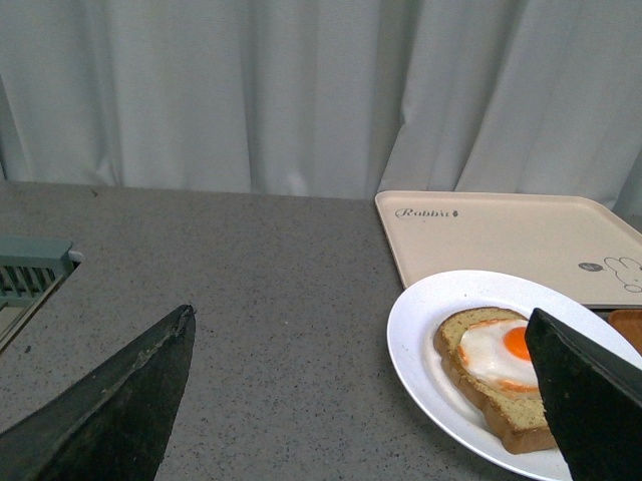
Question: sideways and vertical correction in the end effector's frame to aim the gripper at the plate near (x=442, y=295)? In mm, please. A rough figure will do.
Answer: Right 119 millimetres and down 190 millimetres.

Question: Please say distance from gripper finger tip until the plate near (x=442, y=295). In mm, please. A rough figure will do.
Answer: 345 millimetres.

